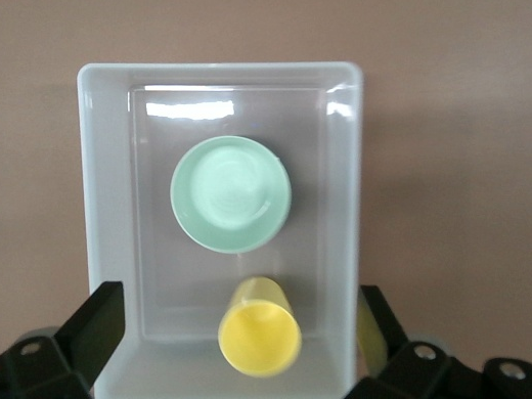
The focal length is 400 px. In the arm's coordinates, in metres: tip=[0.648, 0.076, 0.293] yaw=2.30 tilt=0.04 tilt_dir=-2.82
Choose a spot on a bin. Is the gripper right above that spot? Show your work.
Bin: at (218, 71)
Spot straight below the gripper: (255, 198)
Error right in the picture ≈ -0.029 m
Error up in the picture ≈ 0.130 m
Picture right, in the arm's axes = (cos(yaw), sin(yaw)) = (cos(2.30), sin(2.30)) = (-0.666, 0.746)
Picture up, in the arm's axes = (-sin(yaw), cos(yaw)) = (-0.746, -0.666)
Move = error right * picture right + error up * picture up = -0.029 * (-0.666, 0.746) + 0.130 * (-0.746, -0.666) = (-0.078, -0.108) m
Target = tip + move = (0.648, 0.076) + (-0.078, -0.108) = (0.570, -0.032) m
Length of the move = sqrt((-0.078)^2 + (-0.108)^2) = 0.133 m
Lined up (within 0.02 m)? 0.133 >= 0.02, so no
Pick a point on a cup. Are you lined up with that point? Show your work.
Cup: at (259, 331)
Spot straight below the gripper: (255, 198)
Error right in the picture ≈ 0.001 m
Error up in the picture ≈ -0.139 m
Picture right, in the arm's axes = (cos(yaw), sin(yaw)) = (cos(2.30), sin(2.30)) = (-0.666, 0.746)
Picture up, in the arm's axes = (-sin(yaw), cos(yaw)) = (-0.746, -0.666)
Move = error right * picture right + error up * picture up = 0.001 * (-0.666, 0.746) + (-0.139) * (-0.746, -0.666) = (0.103, 0.093) m
Target = tip + move = (0.648, 0.076) + (0.103, 0.093) = (0.751, 0.169) m
Length of the move = sqrt(0.103^2 + 0.093^2) = 0.139 m
Lined up (within 0.02 m)? 0.139 >= 0.02, so no
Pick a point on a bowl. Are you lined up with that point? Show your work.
Bowl: at (230, 193)
Spot straight below the gripper: (255, 198)
Error right in the picture ≈ -0.027 m
Error up in the picture ≈ 0.006 m
Picture right, in the arm's axes = (cos(yaw), sin(yaw)) = (cos(2.30), sin(2.30)) = (-0.666, 0.746)
Picture up, in the arm's axes = (-sin(yaw), cos(yaw)) = (-0.746, -0.666)
Move = error right * picture right + error up * picture up = -0.027 * (-0.666, 0.746) + 0.006 * (-0.746, -0.666) = (0.014, -0.024) m
Target = tip + move = (0.648, 0.076) + (0.014, -0.024) = (0.662, 0.052) m
Length of the move = sqrt(0.014^2 + (-0.024)^2) = 0.028 m
Lined up (within 0.02 m)? 0.028 >= 0.02, so no
